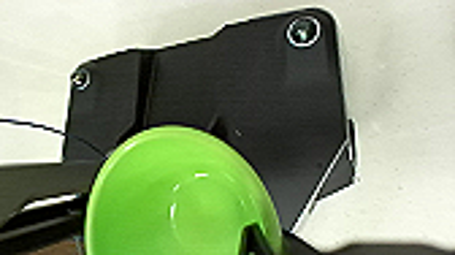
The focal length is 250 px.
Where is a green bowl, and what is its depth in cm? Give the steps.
Position in the image: (177, 196)
Edge pixels: (93, 189), (266, 189)
Size in the image = 266 − 93 = 173 px
Physical size ≈ 11.1 cm
Depth = focal length × physical size ÷ size in the image = 250 × 11.1 ÷ 173 = 16.0 cm
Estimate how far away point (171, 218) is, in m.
0.17
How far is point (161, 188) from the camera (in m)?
0.17
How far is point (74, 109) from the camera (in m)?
0.62
